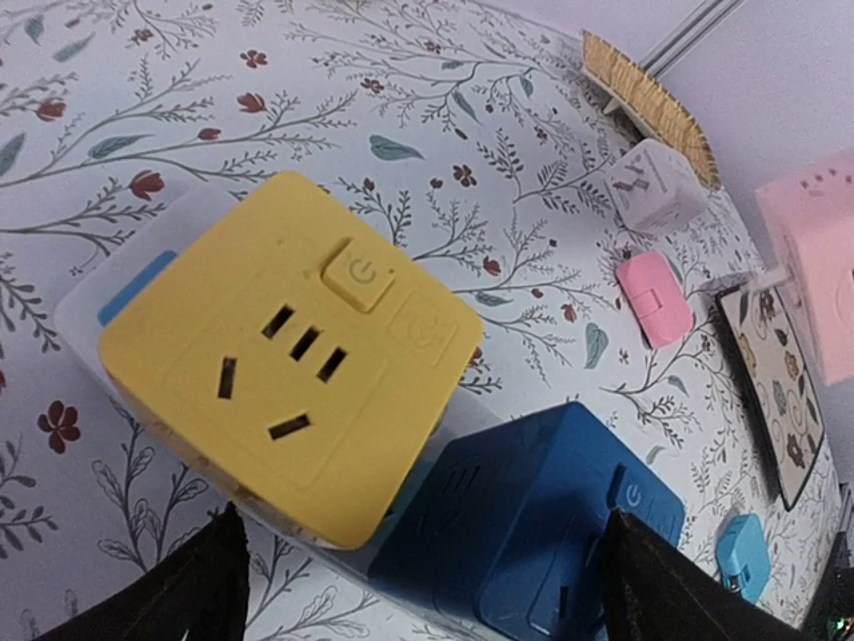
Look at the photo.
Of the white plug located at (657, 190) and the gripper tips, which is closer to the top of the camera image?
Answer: The white plug located at (657, 190) is nearer the top of the camera image than the gripper tips.
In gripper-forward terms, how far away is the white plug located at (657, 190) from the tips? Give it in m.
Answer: The white plug located at (657, 190): 0.243 meters.
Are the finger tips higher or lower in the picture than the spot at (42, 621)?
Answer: In the picture, the finger tips appear higher than the spot at (42, 621).
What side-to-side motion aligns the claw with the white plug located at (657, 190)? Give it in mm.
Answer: 170 millimeters right, more or less.
